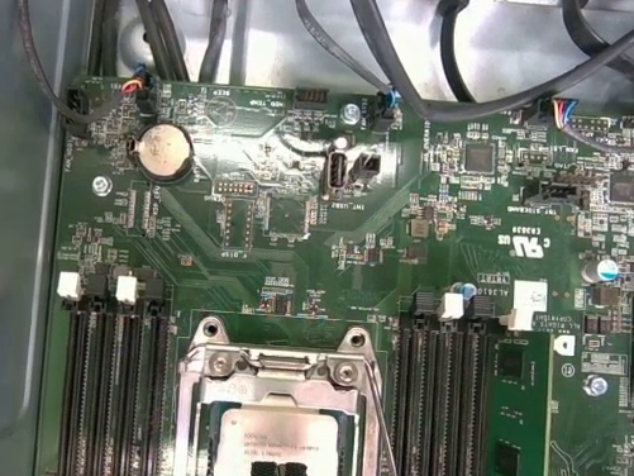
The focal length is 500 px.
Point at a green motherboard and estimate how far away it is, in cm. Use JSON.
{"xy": [323, 214], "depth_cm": 19.4}
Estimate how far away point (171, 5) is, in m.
0.217
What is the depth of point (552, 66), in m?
0.212
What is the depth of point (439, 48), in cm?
20.7
